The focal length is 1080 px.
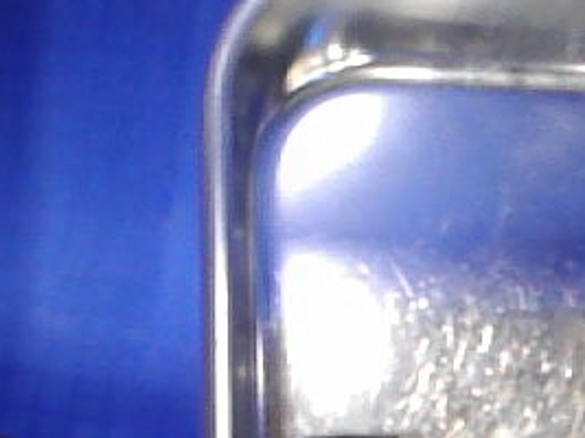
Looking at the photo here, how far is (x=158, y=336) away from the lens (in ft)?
2.174

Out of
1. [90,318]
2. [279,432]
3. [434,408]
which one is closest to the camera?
[279,432]

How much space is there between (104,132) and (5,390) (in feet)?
0.603

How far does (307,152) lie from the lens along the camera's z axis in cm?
16.1

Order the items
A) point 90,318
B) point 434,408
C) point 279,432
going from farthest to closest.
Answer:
point 90,318 > point 434,408 > point 279,432

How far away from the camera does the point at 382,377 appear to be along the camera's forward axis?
0.167 metres

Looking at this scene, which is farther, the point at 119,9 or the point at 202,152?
the point at 119,9

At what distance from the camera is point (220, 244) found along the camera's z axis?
0.134 metres

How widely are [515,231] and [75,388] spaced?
49.8 cm

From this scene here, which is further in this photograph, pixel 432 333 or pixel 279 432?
pixel 432 333

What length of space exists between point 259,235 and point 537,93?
0.162 ft

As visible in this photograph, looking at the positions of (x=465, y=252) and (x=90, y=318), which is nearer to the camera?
(x=465, y=252)

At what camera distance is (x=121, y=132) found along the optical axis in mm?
708

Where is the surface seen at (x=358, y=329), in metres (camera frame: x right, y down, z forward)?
(0.010, 0.017, 0.167)

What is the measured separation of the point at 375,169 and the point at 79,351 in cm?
51.0

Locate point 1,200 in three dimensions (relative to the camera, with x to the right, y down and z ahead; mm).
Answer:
(-186, -12, 675)

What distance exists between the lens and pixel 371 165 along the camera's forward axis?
0.541 ft

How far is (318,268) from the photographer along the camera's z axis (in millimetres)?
165

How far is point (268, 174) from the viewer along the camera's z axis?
158 millimetres

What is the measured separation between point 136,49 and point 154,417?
0.254 m

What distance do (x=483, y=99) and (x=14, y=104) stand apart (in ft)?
1.897

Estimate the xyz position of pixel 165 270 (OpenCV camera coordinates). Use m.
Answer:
(-0.080, 0.033, 0.680)

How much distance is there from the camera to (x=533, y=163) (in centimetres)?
17.6
